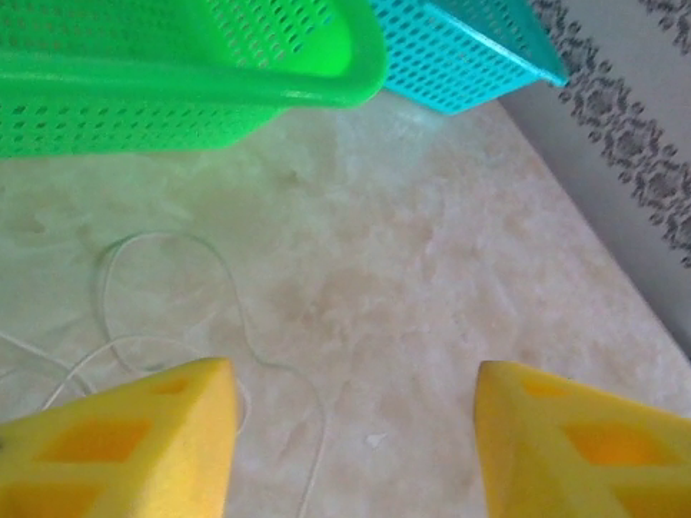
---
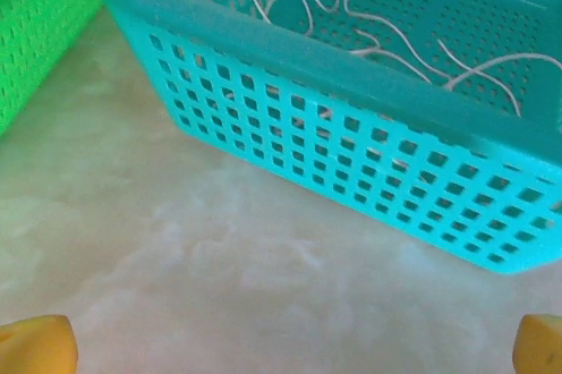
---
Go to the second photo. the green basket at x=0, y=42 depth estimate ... 19.0 cm
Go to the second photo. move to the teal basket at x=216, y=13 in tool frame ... left by 2.4 cm; up by 5.7 cm; forward by 7.4 cm
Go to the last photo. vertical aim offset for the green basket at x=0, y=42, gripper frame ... up by 3.9 cm
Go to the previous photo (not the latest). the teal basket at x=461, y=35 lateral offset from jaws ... right by 7.5 cm
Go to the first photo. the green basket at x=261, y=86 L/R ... left
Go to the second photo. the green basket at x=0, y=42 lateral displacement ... left by 12.7 cm
